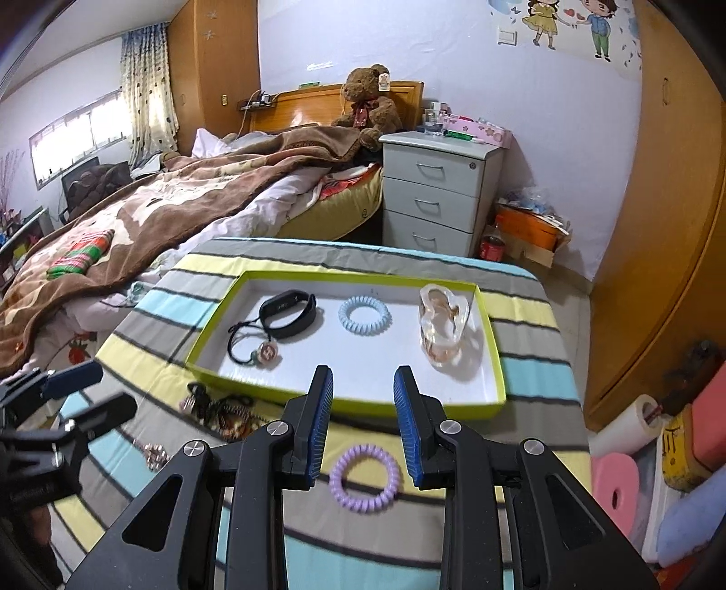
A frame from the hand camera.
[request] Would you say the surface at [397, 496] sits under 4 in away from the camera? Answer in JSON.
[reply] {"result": false}
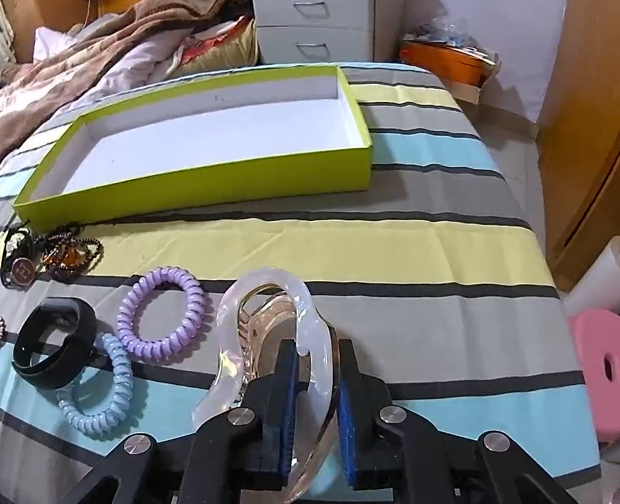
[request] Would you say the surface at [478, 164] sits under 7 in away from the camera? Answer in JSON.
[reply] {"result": false}
